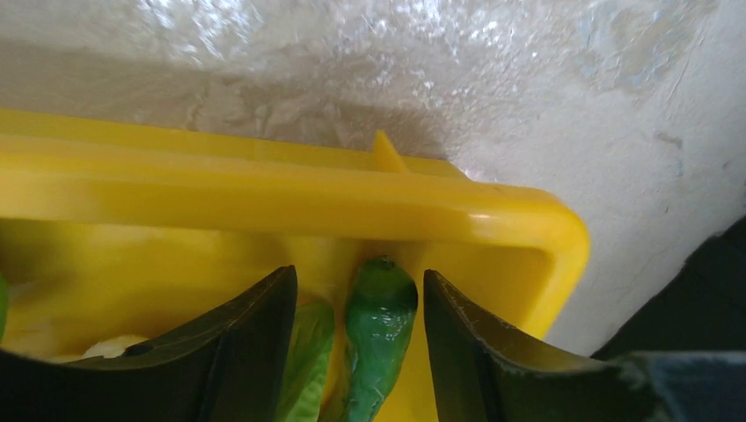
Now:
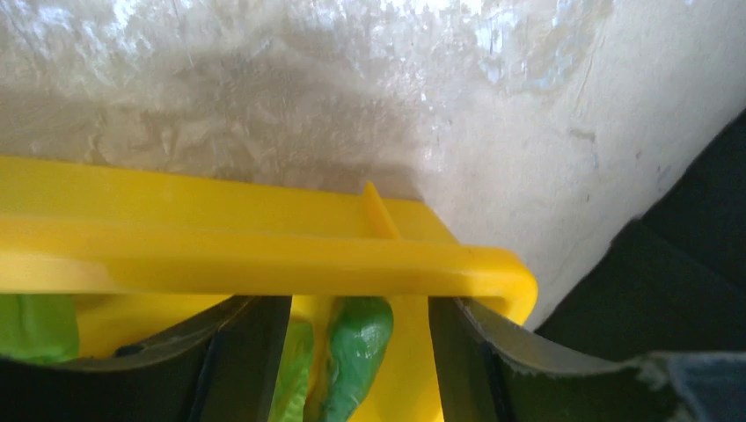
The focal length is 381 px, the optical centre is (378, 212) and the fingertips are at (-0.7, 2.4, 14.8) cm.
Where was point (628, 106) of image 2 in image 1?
[721, 111]
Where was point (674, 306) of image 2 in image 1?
out of view
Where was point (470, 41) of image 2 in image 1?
[568, 31]
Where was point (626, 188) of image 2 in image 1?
[709, 201]
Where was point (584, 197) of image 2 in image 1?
[663, 207]
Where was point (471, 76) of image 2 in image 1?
[565, 68]
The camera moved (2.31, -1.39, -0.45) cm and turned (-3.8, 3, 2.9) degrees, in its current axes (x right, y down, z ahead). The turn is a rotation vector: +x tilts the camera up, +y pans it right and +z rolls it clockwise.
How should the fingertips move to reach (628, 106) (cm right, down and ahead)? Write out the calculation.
In image 1: (721, 111)
Lens distortion: small
Corrected for the turn = (721, 111) rotated by (3.8, -3, -2.9) degrees = (687, 72)
Parallax in x = 687 - 628 = 59 px
Pixels from centre = 687 - 378 = 309 px
Depth = (focal length * move right - pixels from centre * move ahead) / parallax = (381 * 2.31 - 309 * (-0.45)) / 59 = (880.11 - (-139.05)) / 59 = 1019.16 / 59 = 17.3 cm
Right of the camera: about 11.5 cm
Down from the camera: about -4.9 cm
Offset = (right, down, depth) - fingertips = (11.5, -4.9, 17.3) - (-0.7, 2.4, 14.8) = (12.2, -7.3, 2.5) cm
Would closing now pinch that exact spot? no
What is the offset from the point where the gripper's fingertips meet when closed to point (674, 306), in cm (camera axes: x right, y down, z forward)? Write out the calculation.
In image 1: out of view, so can't triangulate
Estimated depth: about 18.7 cm
Right of the camera: about 14.8 cm
Down from the camera: about 4.7 cm
Offset = (right, down, depth) - fingertips = (14.8, 4.7, 18.7) - (-0.7, 2.4, 14.8) = (15.5, 2.3, 3.9) cm
Would closing now pinch that exact spot? no
